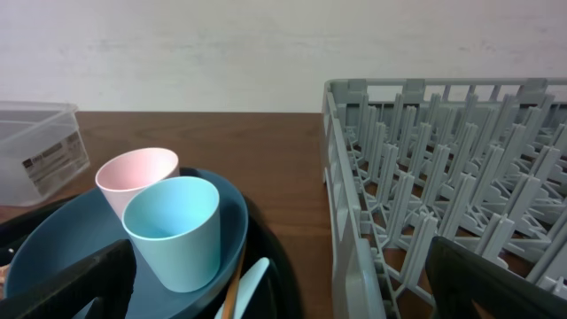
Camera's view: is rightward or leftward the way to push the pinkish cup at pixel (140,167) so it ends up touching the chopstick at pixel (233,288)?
rightward
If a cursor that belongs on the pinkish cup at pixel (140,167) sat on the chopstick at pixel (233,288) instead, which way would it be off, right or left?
right
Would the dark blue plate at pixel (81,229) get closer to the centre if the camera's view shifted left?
yes
